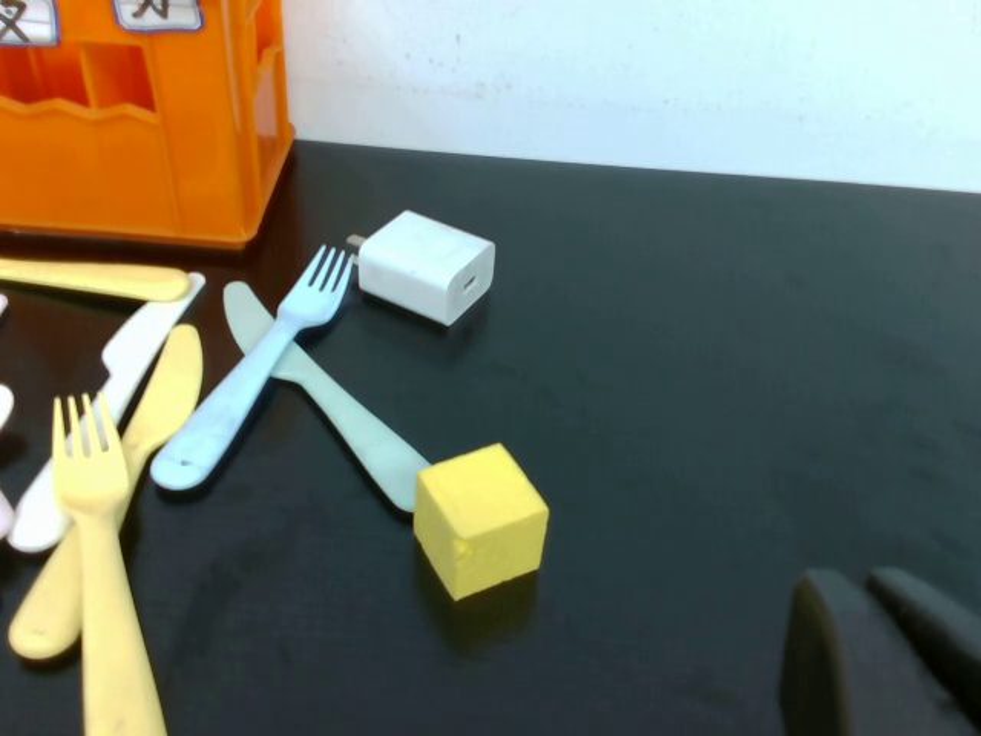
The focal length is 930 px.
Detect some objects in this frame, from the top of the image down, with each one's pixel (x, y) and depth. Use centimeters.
- orange plastic crate: [111, 129], 43.0 cm
- white power adapter: [436, 270], 42.6 cm
- yellow knife: [127, 281], 43.7 cm
- white knife: [391, 462], 36.3 cm
- yellow fork: [91, 474], 33.8 cm
- yellow cube: [480, 523], 30.8 cm
- white knife: [39, 523], 32.8 cm
- yellow knife: [46, 624], 29.8 cm

